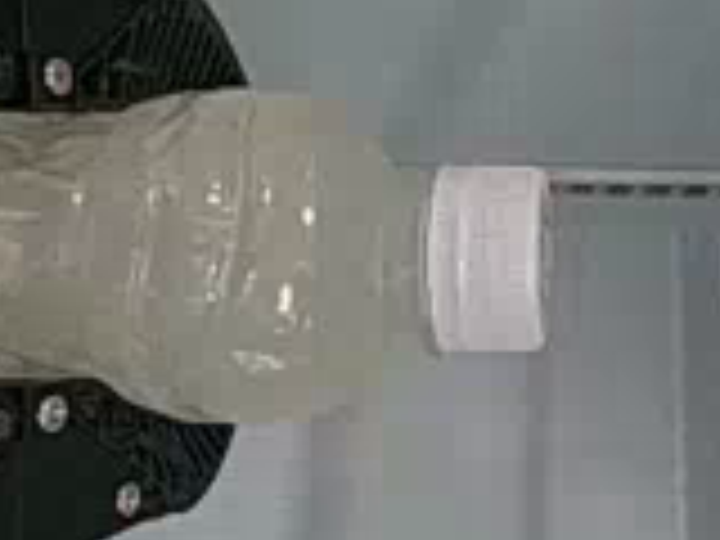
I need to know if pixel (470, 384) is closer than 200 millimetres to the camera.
No
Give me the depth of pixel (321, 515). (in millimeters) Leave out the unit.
367
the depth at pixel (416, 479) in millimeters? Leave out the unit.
365
